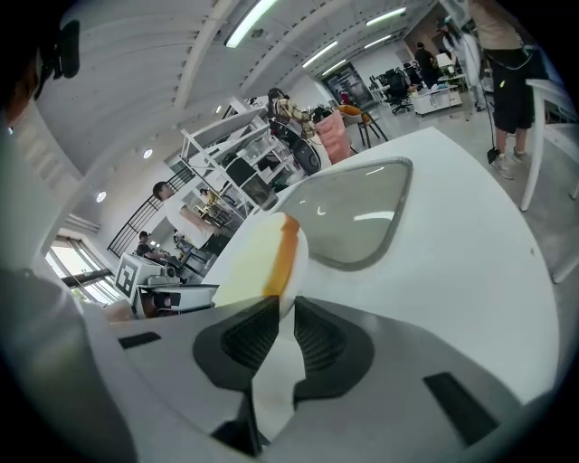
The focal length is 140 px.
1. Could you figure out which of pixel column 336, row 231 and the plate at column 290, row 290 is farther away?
pixel column 336, row 231
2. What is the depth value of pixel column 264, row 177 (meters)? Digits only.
2.257
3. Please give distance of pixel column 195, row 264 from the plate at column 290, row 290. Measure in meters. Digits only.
4.052
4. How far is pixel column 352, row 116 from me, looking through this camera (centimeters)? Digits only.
173.5
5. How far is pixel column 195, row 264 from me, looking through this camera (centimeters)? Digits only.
317.2
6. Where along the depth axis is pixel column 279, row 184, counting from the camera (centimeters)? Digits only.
273.5
